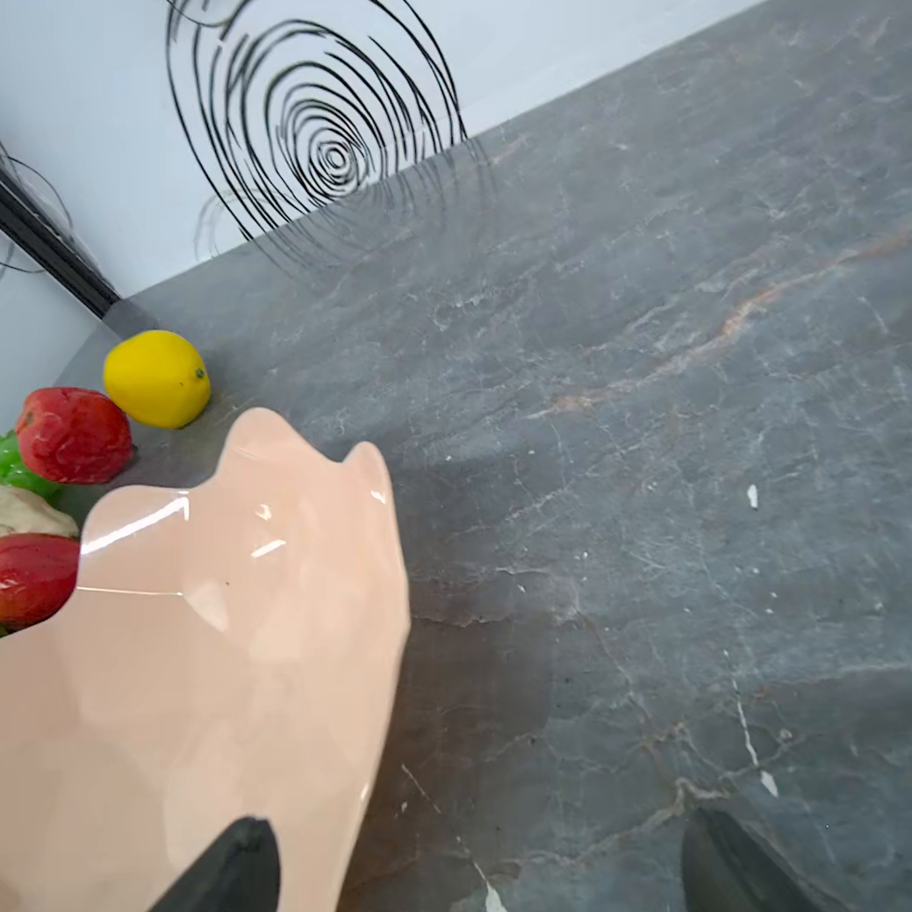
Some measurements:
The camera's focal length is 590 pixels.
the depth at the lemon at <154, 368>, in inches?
Roughly 17.1 in from the viewpoint.
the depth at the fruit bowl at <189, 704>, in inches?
Roughly 10.7 in from the viewpoint.
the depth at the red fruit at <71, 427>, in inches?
Roughly 17.2 in from the viewpoint.
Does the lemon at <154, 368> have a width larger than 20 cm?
nope
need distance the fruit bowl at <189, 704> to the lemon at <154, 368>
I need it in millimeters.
Around 264 mm, point to point.
